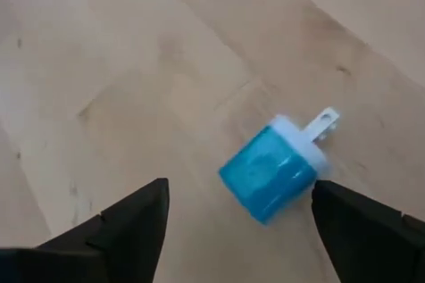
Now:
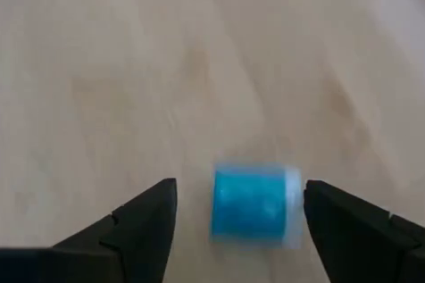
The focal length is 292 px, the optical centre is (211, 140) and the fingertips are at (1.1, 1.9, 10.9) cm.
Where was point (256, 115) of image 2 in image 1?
[241, 74]
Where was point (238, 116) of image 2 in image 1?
[224, 83]
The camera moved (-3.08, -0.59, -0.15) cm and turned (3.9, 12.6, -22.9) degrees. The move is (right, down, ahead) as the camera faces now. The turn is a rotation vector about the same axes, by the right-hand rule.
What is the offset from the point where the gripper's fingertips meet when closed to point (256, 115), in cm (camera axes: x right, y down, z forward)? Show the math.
Match in image 1: (241, 74)
Lens distortion: small
Without the rotation = (241, 74) rotated by (-3.9, -12.6, 22.9) degrees = (197, 98)
Shift in x = 197 - 256 = -59 px
Pixels from centre = 197 - 211 = -14 px
Depth = (focal length * move right - pixels from centre * move ahead) / shift = (292 * (-3.08) - (-14) * (-0.15)) / (-59) = (-899.36 - 2.1) / (-59) = -901.46 / (-59) = 15.3 cm
Right of the camera = (x - centre x) * depth / focal length = (256 - 211) * 15.3 / 292 = 2.4 cm
Down from the camera = (y - centre y) * depth / focal length = (115 - 140) * 15.3 / 292 = -1.3 cm
Offset = (right, down, depth) - fingertips = (2.4, -1.3, 15.3) - (1.1, 1.9, 10.9) = (1.3, -3.2, 4.4) cm
Between the fingers? no
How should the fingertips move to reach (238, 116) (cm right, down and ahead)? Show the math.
Match in image 1: (224, 83)
Lens distortion: small
Without the rotation = (224, 83) rotated by (-3.9, -12.6, 22.9) degrees = (179, 99)
Shift in x = 179 - 238 = -59 px
Pixels from centre = 179 - 211 = -32 px
Depth = (focal length * move right - pixels from centre * move ahead) / shift = (292 * (-3.08) - (-32) * (-0.15)) / (-59) = (-899.36 - 4.8) / (-59) = -904.16 / (-59) = 15.3 cm
Right of the camera = (x - centre x) * depth / focal length = (238 - 211) * 15.3 / 292 = 1.4 cm
Down from the camera = (y - centre y) * depth / focal length = (116 - 140) * 15.3 / 292 = -1.3 cm
Offset = (right, down, depth) - fingertips = (1.4, -1.3, 15.3) - (1.1, 1.9, 10.9) = (0.3, -3.2, 4.4) cm
Between the fingers? no
